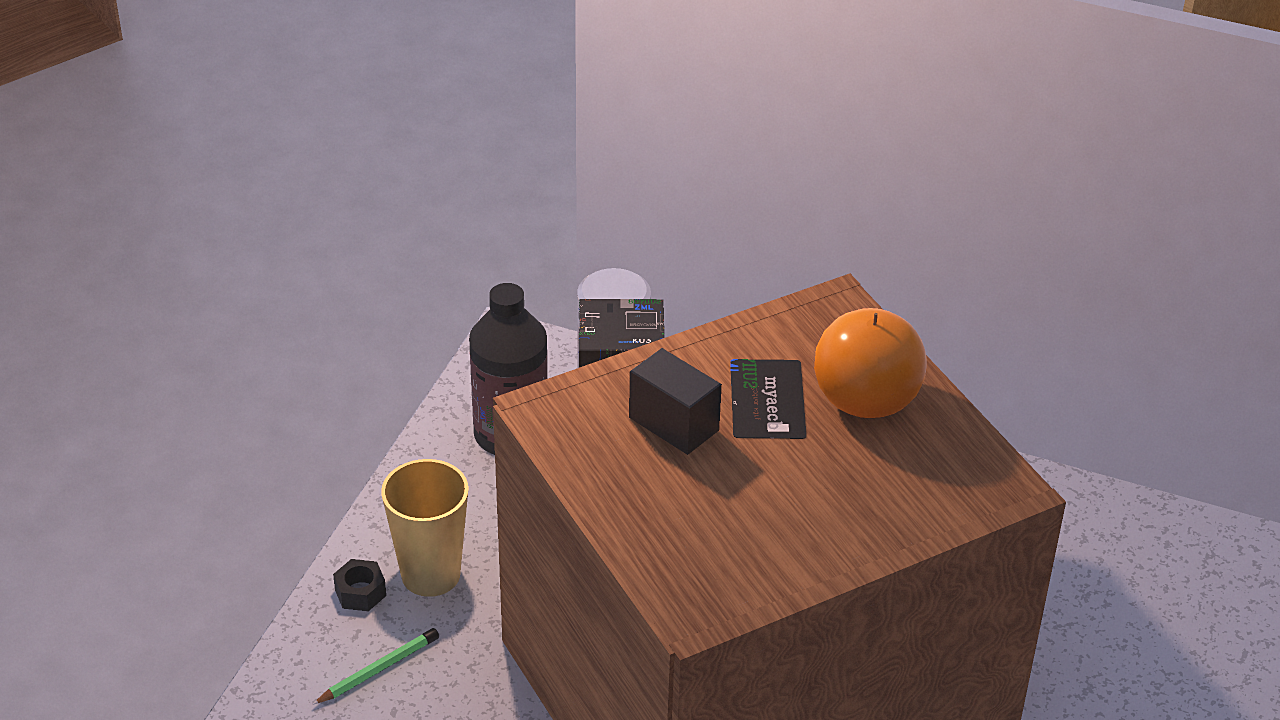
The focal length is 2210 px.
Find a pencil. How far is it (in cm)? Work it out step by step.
Pixel: (379, 665)
Endpoints: (313, 703), (437, 631)
Size in pixels = √((437 − 313)² + (703 − 631)²) = 143 px
Actual size ≈ 11.9 cm
Distance = focal length × actual size ÷ size in pixels = 2210 × 11.9 ÷ 143 = 183.9 cm
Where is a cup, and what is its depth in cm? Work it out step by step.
Pixel: (427, 523)
Endpoints: (424, 459), (424, 595)
Size in pixels = 595 − 459 = 136 px
Actual size ≈ 11.6 cm
Distance = focal length × actual size ÷ size in pixels = 2210 × 11.6 ÷ 136 = 188.5 cm
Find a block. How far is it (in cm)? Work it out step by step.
Pixel: (674, 400)
Endpoints: (630, 373), (718, 428)
Size in pixels = √((718 − 630)² + (428 − 373)²) = 104 px
Actual size ≈ 7.7 cm
Distance = focal length × actual size ÷ size in pixels = 2210 × 7.7 ÷ 104 = 163.6 cm
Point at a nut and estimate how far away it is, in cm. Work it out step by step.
Pixel: (358, 575)
Endpoints: (334, 585), (384, 585)
Size in pixels = 384 − 334 = 50 px
Actual size ≈ 4.2 cm
Distance = focal length × actual size ÷ size in pixels = 2210 × 4.2 ÷ 50 = 185.6 cm
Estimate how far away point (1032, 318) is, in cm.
222.7
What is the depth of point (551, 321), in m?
3.150
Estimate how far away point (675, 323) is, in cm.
241.5
